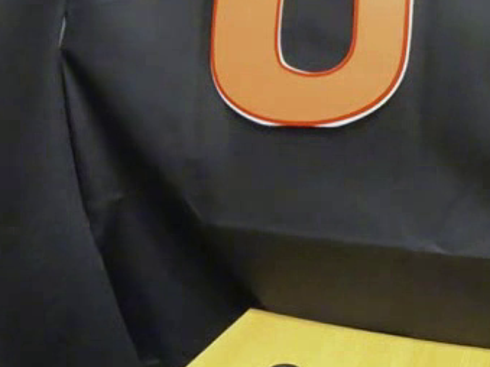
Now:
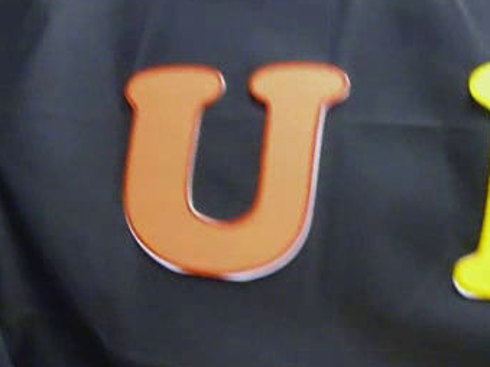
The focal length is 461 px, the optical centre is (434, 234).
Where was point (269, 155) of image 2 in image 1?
[361, 3]
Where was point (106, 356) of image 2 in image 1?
[195, 228]
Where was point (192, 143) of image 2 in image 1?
[279, 3]
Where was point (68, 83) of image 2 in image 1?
out of view
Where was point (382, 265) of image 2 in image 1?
[487, 104]
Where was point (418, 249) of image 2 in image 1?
out of view
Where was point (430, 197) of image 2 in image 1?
out of view
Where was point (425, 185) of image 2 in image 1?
out of view
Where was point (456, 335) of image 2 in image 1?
out of view
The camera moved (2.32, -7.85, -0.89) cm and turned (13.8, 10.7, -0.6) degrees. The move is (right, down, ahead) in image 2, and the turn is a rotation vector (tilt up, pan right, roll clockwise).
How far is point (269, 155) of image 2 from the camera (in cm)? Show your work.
In image 1: (361, 3)
Lens distortion: too large to triangulate
Depth by eye: about 50.5 cm
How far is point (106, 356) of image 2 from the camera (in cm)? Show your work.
In image 1: (195, 228)
Lens distortion: too large to triangulate
Depth by eye: about 53.4 cm
